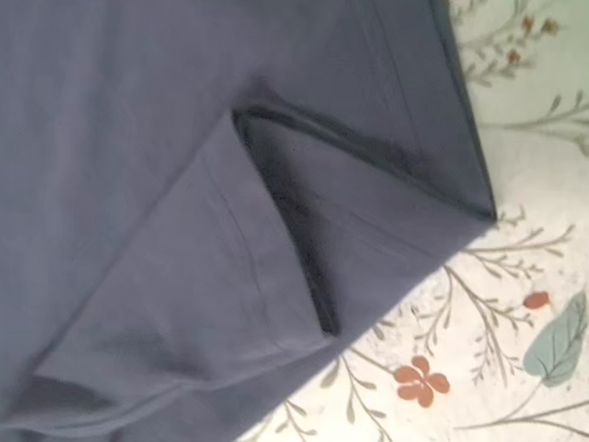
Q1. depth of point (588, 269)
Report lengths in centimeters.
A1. 15.6 cm

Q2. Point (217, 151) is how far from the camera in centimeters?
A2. 18.3 cm

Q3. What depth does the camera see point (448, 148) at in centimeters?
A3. 16.4 cm

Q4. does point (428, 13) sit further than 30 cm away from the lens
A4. Nope

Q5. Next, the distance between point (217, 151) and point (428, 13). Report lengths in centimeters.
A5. 8.7 cm

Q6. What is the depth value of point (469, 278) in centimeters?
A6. 16.6 cm

